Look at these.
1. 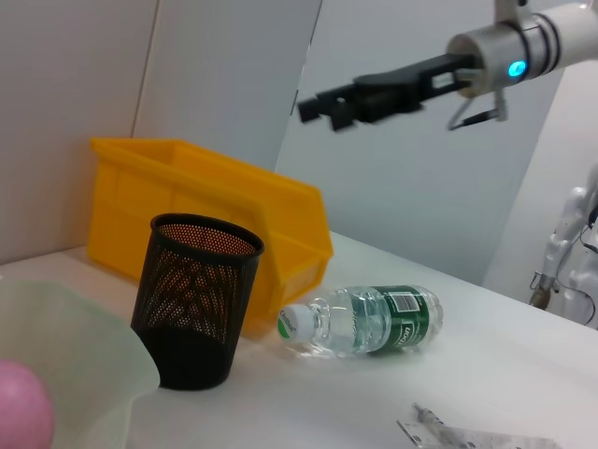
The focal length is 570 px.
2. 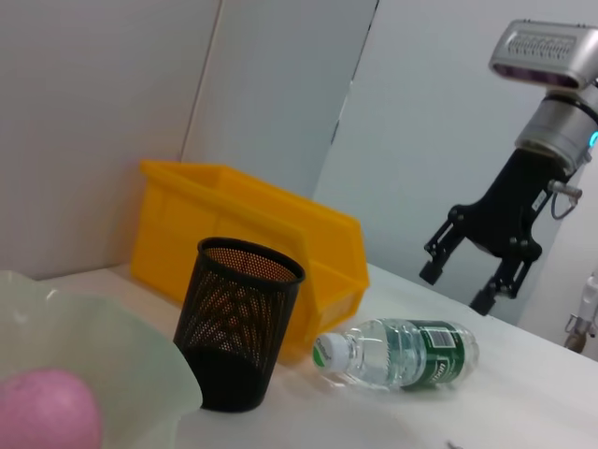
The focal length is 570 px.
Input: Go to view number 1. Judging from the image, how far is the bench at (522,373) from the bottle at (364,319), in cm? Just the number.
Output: 20.8
